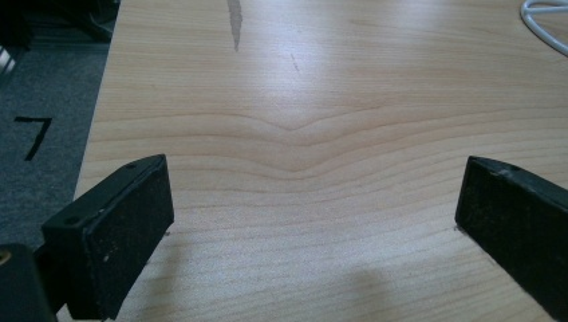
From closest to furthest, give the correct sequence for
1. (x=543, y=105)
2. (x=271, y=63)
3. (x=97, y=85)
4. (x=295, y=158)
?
1. (x=295, y=158)
2. (x=271, y=63)
3. (x=543, y=105)
4. (x=97, y=85)

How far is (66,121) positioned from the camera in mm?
1032

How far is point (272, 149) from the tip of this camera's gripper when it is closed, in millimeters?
33

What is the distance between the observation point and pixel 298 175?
0.439 feet

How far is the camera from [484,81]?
0.668 feet

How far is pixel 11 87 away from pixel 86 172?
138.0 cm

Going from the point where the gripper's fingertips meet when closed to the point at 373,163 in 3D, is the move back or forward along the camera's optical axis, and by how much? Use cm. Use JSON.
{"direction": "forward", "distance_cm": 3.3}

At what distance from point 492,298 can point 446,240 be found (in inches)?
1.01

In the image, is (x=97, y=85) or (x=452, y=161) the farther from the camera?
(x=97, y=85)

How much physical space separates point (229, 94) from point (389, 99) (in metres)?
0.094

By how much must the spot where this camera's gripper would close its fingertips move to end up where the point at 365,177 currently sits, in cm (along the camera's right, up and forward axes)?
(2.9, -0.6, 2.7)

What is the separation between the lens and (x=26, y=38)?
123.4 cm

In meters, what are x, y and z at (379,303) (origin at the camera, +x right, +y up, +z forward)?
(0.035, -0.052, 0.106)

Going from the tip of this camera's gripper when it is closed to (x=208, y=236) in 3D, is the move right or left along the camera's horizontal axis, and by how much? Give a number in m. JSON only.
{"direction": "left", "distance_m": 0.039}

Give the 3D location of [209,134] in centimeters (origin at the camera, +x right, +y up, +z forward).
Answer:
(-3.6, 1.3, 13.9)

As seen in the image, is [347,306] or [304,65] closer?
[347,306]

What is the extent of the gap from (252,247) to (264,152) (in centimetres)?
4.6

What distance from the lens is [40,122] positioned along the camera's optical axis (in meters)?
1.017

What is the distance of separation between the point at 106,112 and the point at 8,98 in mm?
1318

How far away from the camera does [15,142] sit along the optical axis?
37.81 inches

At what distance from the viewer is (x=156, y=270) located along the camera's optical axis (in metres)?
0.102

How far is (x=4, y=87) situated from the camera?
3.552 feet

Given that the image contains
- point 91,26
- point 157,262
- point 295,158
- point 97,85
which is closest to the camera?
point 157,262

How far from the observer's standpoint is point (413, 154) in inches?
5.99

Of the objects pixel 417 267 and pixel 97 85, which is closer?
pixel 417 267

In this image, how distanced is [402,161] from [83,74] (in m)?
1.390

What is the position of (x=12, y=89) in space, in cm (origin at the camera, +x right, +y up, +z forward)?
(-101.9, 27.0, 108.4)
